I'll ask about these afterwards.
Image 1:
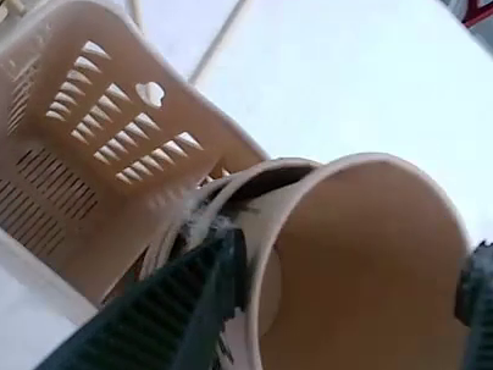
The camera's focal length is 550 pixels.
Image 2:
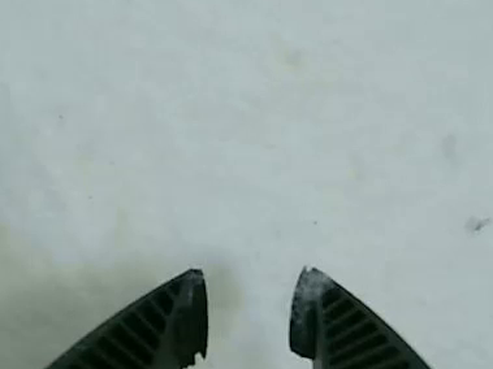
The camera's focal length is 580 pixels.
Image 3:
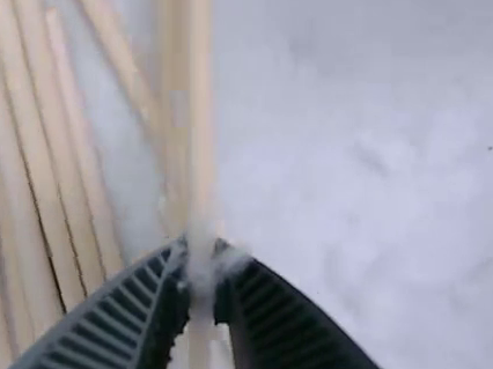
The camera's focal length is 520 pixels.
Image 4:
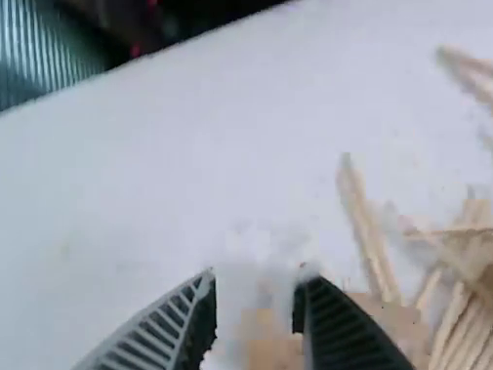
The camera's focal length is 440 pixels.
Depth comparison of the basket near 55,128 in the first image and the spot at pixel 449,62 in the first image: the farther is the spot at pixel 449,62 in the first image.
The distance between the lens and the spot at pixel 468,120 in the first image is 469 millimetres.
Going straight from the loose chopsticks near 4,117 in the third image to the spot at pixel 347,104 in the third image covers 86 millimetres.
